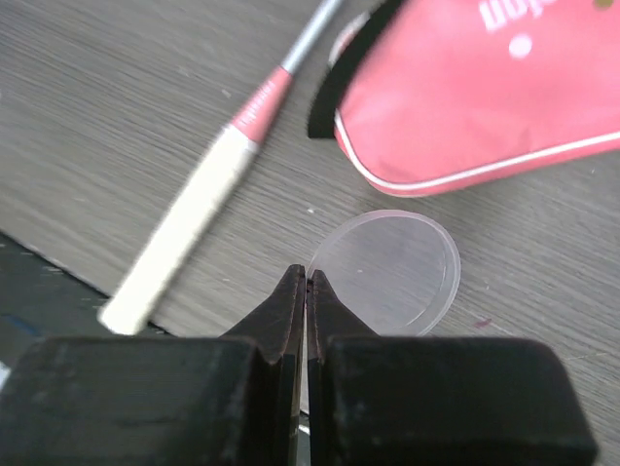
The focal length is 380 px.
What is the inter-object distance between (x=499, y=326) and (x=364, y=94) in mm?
156

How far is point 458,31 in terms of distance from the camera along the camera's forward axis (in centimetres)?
19.4

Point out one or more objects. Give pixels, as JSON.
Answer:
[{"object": "clear round lid", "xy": [393, 270]}]

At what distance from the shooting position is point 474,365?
3.3cm

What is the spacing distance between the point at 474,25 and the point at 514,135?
6.0 cm

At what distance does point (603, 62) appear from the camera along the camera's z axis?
182mm

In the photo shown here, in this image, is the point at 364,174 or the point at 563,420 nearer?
the point at 563,420

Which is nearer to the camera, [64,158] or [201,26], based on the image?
[201,26]

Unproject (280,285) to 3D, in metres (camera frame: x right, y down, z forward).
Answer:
(-0.010, 0.017, 0.125)

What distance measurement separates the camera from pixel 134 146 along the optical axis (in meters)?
0.271

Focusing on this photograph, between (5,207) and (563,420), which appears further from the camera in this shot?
(5,207)

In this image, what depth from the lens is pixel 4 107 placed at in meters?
0.295

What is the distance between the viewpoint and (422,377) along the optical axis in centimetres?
3.2

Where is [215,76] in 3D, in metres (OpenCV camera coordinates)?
(-0.062, -0.103, 0.250)

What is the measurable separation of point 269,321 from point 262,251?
16.6 cm

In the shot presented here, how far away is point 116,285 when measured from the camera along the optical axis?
0.288 m

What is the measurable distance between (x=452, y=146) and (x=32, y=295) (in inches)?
13.00

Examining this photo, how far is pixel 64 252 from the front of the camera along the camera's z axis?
29.6 centimetres
